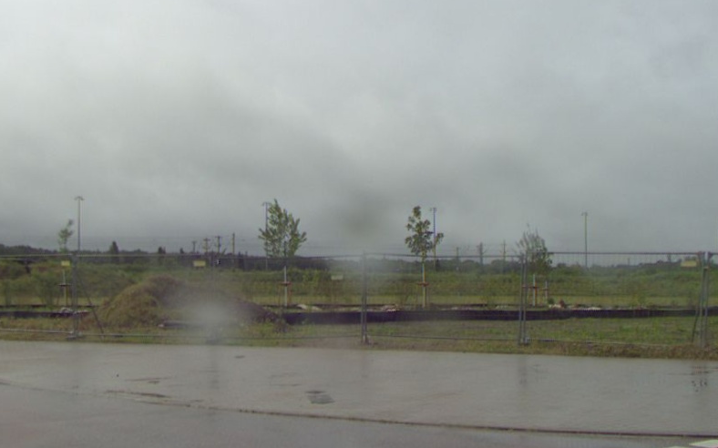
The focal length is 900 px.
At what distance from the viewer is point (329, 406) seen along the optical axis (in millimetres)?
10984

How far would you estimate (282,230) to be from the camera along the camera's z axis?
51.7m

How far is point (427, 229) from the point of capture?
50781 mm

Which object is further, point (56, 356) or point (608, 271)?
point (608, 271)

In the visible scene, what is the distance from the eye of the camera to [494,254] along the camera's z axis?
20146 mm

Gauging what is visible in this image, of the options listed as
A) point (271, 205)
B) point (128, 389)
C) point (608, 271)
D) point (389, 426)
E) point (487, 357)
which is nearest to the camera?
point (389, 426)

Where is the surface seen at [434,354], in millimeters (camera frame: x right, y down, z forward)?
(1423, 2475, 18062)

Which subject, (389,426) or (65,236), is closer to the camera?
(389,426)

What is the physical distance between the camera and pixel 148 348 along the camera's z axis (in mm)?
19075

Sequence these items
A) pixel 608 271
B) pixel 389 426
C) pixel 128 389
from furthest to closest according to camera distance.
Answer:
pixel 608 271 > pixel 128 389 > pixel 389 426

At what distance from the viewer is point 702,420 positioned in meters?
10.2

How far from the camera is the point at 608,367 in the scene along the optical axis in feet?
52.0

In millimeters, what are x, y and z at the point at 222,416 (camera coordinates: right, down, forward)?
(-1508, 2030, 9735)

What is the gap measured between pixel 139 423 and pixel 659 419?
5580 mm

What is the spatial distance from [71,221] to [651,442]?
160 feet

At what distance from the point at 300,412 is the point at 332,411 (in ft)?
1.25

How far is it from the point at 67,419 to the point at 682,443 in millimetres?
6092

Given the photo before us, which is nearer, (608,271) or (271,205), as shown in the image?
(608,271)

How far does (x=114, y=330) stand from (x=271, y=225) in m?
29.0

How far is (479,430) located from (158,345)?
11.4m

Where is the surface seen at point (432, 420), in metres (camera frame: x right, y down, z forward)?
(0.77, 2.06, 9.99)

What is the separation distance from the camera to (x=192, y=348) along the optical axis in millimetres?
18931

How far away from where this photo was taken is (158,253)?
20521 millimetres
